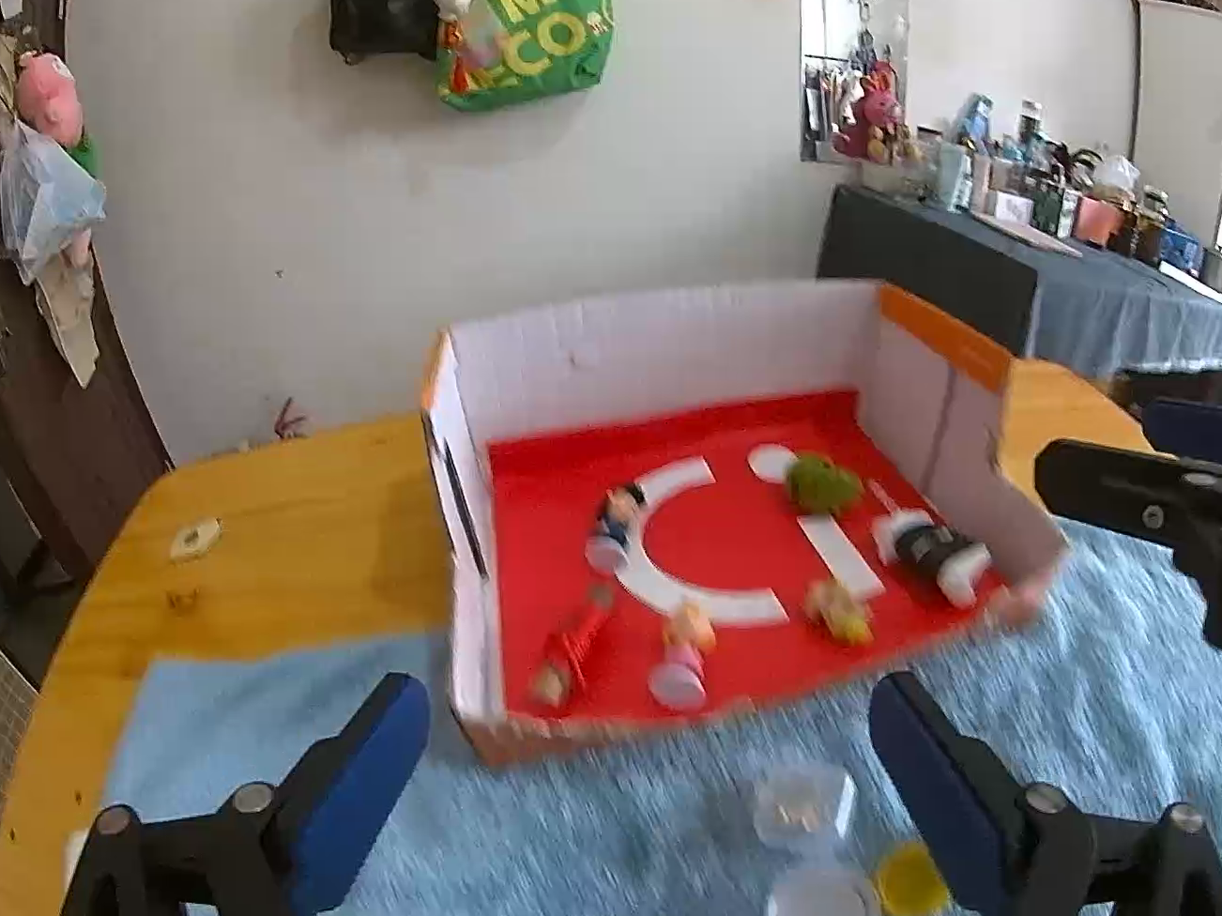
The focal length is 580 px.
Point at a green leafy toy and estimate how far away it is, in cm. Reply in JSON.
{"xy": [820, 482], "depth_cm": 32.7}
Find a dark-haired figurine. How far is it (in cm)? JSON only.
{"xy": [616, 520], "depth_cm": 32.3}
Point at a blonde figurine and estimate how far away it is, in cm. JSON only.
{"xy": [684, 647], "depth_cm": 25.1}
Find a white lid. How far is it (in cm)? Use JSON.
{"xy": [820, 914], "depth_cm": 16.6}
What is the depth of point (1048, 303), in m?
0.73
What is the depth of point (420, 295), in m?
1.15
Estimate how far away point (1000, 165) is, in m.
0.93
